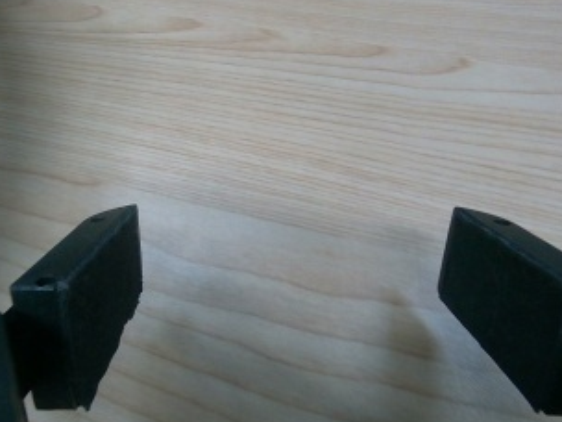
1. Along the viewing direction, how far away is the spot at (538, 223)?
13.0 centimeters
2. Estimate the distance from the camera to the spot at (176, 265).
11.8 centimeters
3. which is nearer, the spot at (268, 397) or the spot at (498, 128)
The spot at (268, 397)
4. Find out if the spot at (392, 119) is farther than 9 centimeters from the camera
Yes
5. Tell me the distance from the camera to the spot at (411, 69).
16.7 centimeters
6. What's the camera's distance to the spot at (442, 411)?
10.0 centimeters
